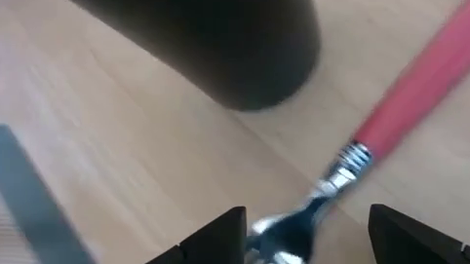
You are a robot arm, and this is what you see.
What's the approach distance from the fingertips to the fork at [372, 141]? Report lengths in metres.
0.014m
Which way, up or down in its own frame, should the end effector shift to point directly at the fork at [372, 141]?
up
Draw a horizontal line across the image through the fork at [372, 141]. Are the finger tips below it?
yes
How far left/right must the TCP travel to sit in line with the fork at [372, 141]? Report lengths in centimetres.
2.4cm right
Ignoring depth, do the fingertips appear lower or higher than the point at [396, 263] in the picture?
higher
